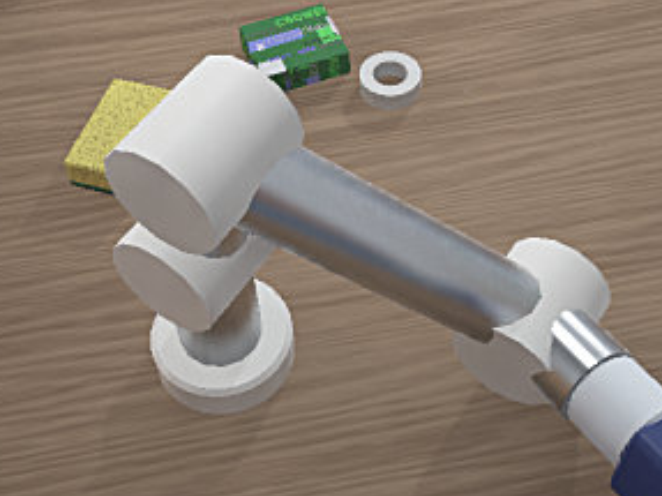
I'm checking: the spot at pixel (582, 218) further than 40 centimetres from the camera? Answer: yes
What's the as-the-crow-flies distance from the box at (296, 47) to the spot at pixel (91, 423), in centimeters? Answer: around 39.1 centimetres
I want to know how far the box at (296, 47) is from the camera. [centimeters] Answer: around 100.7 centimetres
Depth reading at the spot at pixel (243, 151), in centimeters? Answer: around 61.4 centimetres
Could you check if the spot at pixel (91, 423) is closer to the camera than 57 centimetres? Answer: no
